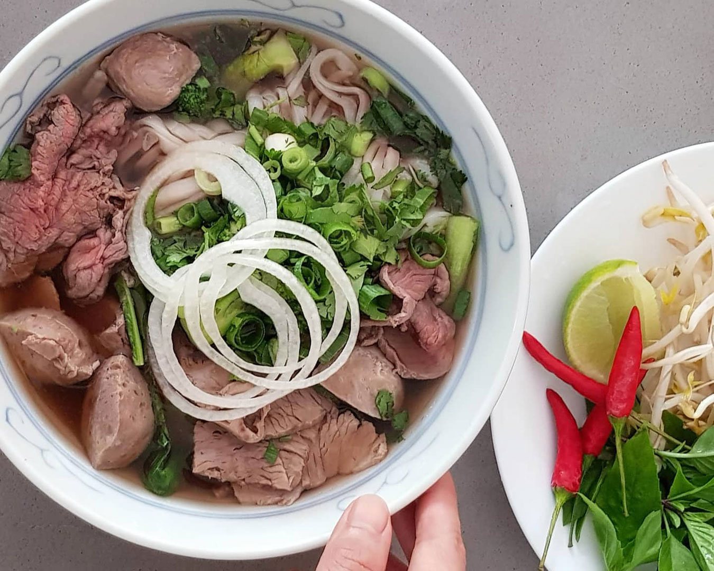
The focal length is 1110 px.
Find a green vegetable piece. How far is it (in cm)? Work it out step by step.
Position in the image: (160, 450)
Opposite edges: (147, 367), (163, 495)
Size in the image = √((163 - 147)² + (495 - 367)²) = 129 px
Real size ≈ 4.8 cm
Distance from the camera = focal length · real size / size in the image = 1110 · 4.8 / 129 = 41.3 cm
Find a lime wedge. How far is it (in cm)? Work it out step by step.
Position in the image: (605, 314)
Opposite edges: (575, 367), (635, 263)
Size in the image = √((635 - 575)² + (367 - 263)²) = 120 px
Real size ≈ 4.9 cm
Distance from the camera = focal length · real size / size in the image = 1110 · 4.9 / 120 = 45.3 cm
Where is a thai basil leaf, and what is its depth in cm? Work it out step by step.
Position in the image: (634, 487)
Opposite edges: (621, 541), (644, 431)
Size in the image = √((644 - 621)² + (541 - 431)²) = 112 px
Real size ≈ 4.5 cm
Distance from the camera = focal length · real size / size in the image = 1110 · 4.5 / 112 = 44.6 cm
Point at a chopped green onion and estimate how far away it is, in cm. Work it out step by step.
Position in the image: (130, 320)
Opposite edges: (119, 273), (140, 366)
Size in the image = √((140 - 119)² + (366 - 273)²) = 95 px
Real size ≈ 3.5 cm
Distance from the camera = focal length · real size / size in the image = 1110 · 3.5 / 95 = 40.9 cm
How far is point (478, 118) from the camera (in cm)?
38.0
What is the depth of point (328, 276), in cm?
39.8
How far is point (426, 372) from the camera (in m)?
0.421
